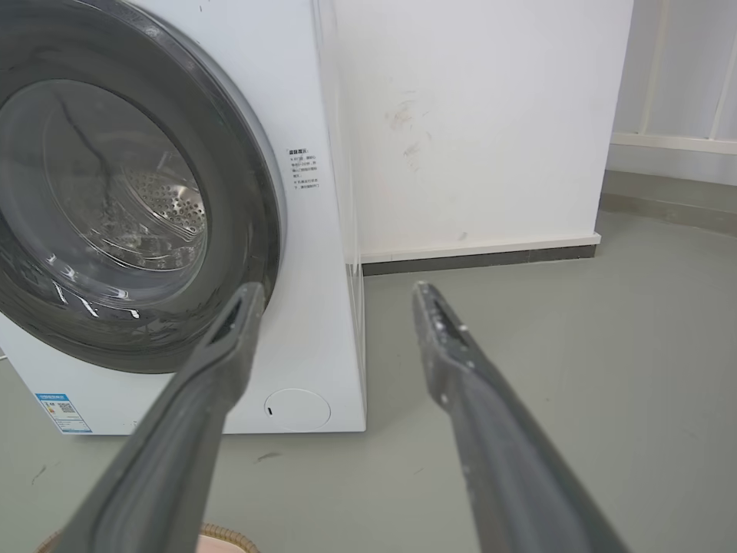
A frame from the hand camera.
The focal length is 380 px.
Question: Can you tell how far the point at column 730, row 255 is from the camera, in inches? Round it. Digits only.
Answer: 44

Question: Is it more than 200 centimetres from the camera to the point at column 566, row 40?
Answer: no

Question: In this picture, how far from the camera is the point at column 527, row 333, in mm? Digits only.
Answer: 926

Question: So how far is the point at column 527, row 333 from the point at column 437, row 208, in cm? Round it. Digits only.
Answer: 42

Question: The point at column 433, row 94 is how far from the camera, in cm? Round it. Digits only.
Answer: 97

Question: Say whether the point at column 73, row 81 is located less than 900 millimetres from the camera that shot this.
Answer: yes

